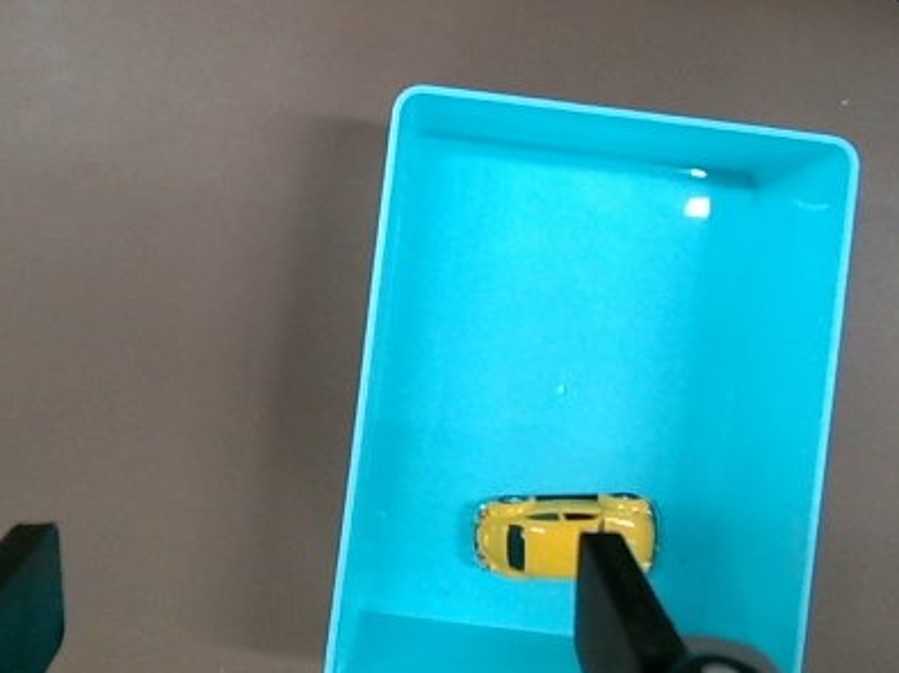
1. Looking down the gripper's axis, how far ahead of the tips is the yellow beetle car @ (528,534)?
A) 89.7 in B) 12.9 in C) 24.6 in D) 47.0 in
B
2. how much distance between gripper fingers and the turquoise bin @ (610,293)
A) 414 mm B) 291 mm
A
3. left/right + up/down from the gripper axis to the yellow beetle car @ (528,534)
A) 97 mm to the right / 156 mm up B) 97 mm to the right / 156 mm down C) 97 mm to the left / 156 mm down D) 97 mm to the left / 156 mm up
B
